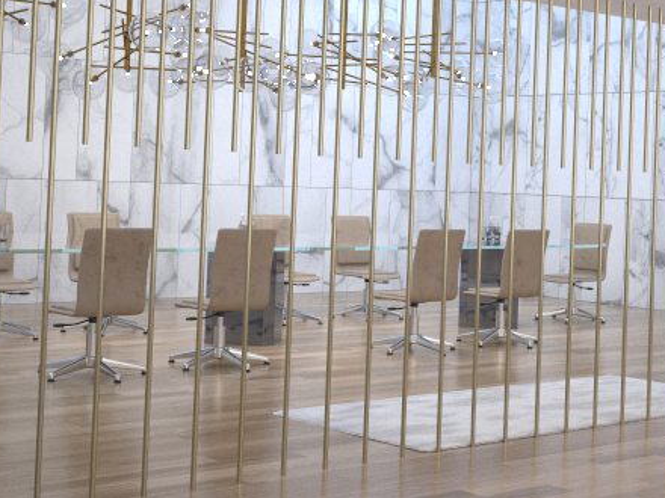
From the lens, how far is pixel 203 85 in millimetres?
10291

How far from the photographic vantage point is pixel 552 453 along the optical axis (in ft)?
22.6

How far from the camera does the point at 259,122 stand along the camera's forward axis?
15.4 meters

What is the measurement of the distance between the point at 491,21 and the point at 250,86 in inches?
297

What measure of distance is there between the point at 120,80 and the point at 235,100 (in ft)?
16.7

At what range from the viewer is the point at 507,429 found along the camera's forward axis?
23.4ft

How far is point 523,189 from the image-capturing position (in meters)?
16.7

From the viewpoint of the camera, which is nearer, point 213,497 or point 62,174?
point 213,497

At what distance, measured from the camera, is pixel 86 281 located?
8805mm

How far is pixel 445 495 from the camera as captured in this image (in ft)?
19.4

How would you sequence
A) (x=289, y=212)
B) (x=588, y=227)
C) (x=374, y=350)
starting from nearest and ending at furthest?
(x=374, y=350) → (x=588, y=227) → (x=289, y=212)

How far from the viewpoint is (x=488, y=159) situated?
56.5ft

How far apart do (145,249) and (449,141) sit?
2.94 metres

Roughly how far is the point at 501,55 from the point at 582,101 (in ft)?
13.0

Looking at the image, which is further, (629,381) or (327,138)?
(327,138)

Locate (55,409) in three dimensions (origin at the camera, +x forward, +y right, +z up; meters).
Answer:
(7.84, -1.56, -0.90)

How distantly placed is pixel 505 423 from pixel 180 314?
21.3ft

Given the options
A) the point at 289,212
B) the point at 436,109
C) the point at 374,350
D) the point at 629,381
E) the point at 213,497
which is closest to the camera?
the point at 213,497

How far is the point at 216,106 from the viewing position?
1504 cm

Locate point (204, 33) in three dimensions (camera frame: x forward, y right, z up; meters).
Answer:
(10.33, -0.98, 1.66)

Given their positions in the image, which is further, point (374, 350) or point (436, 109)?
point (374, 350)

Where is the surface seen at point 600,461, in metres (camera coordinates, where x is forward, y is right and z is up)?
(6.71, 1.34, -1.06)

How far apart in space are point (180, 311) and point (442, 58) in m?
5.55
